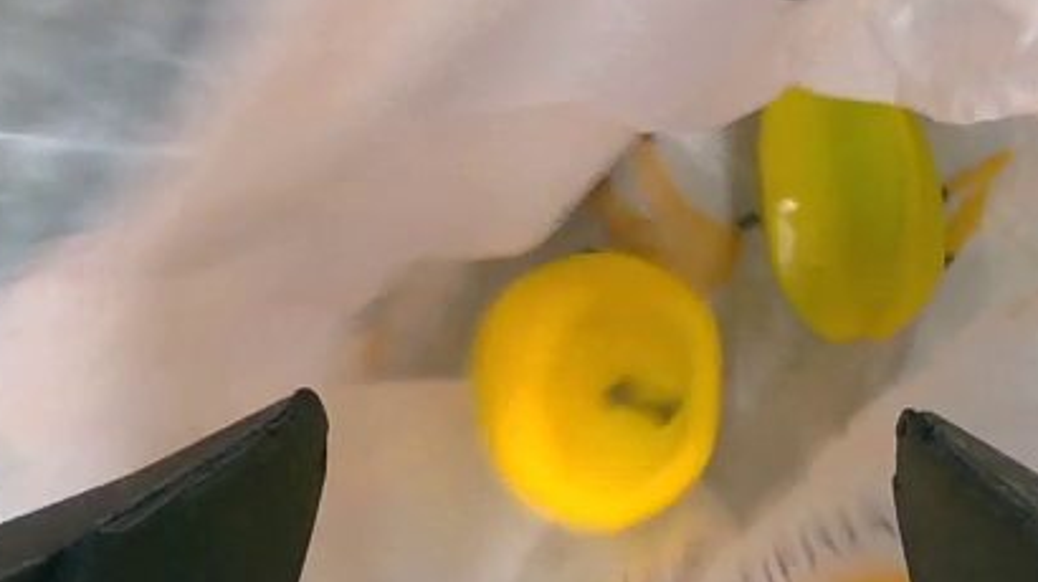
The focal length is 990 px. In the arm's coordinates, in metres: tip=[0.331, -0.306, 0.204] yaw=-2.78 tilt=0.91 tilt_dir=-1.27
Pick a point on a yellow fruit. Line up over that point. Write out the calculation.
Yellow fruit: pixel (596, 365)
Spot straight below the gripper: (592, 388)
Error right in the picture ≈ 0.001 m
Error up in the picture ≈ 0.006 m
Picture right, in the arm's axes = (cos(yaw), sin(yaw)) = (cos(-2.78), sin(-2.78)) = (-0.935, -0.354)
Picture up, in the arm's axes = (-sin(yaw), cos(yaw)) = (0.354, -0.935)
Move = error right × picture right + error up × picture up = 0.001 × (-0.935, -0.354) + 0.006 × (0.354, -0.935) = (0.001, -0.006) m
New position = tip + move = (0.331, -0.306) + (0.001, -0.006) = (0.332, -0.312) m
Distance to move = √(0.001² + (-0.006)²) = 0.006 m
Already lined up (within 0.02 m)? 0.006 < 0.02, so yes
